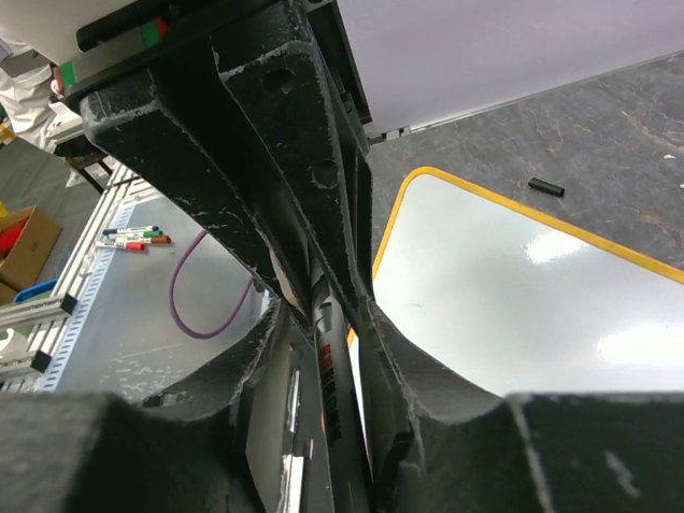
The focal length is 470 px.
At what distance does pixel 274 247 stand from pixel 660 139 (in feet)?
1.93

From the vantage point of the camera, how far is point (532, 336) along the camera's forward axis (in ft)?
0.98

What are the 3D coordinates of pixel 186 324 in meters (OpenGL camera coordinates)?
(-0.221, -0.097, -0.655)

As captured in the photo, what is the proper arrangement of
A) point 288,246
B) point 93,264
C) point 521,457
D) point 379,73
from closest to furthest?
1. point 521,457
2. point 288,246
3. point 379,73
4. point 93,264

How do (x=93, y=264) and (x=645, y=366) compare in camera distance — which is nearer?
(x=645, y=366)

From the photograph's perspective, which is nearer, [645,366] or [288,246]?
[288,246]

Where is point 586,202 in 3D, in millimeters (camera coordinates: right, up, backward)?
(281, 62, -541)

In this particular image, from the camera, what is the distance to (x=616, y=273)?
10.27 inches

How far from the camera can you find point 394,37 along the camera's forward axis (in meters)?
0.70

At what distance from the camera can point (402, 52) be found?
0.71 metres

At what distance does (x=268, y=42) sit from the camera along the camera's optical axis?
0.10 meters

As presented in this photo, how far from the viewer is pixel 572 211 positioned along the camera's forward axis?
541 mm

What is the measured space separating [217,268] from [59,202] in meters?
3.03

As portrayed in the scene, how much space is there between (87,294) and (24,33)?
788 millimetres

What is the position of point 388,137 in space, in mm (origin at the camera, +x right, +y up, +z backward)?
(77, 199, -777)

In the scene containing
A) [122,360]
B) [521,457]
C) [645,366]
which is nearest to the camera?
[521,457]

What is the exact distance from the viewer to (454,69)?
28.90 inches

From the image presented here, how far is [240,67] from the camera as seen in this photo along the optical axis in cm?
10.1

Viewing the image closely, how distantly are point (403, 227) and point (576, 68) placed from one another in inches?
20.96

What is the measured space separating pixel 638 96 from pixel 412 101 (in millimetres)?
321

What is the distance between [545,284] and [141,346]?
56.7cm

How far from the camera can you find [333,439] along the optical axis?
0.392 feet

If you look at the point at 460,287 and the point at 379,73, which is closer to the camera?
the point at 460,287
